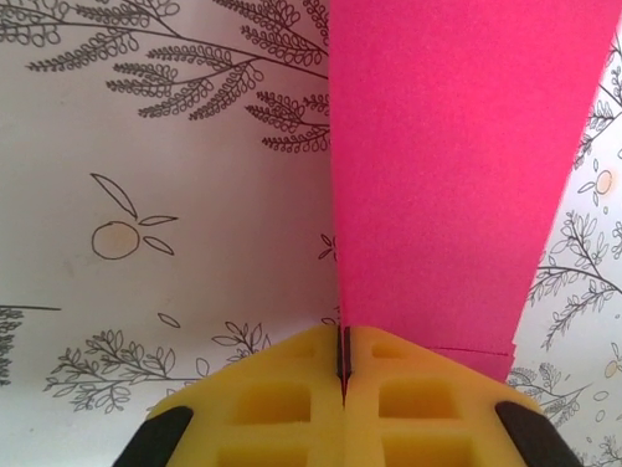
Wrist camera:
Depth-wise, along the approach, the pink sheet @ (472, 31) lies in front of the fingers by 5.8 centimetres.
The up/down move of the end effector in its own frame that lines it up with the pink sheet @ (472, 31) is 5.0 centimetres up.
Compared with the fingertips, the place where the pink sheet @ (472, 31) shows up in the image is higher.
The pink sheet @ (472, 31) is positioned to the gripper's right.
